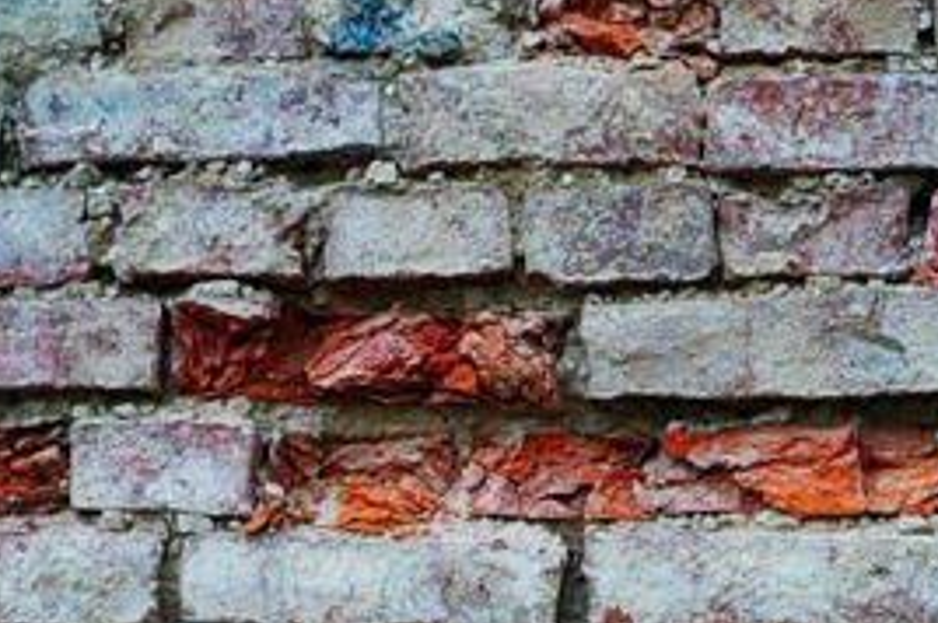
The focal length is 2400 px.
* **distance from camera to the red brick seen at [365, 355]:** 1.5 meters
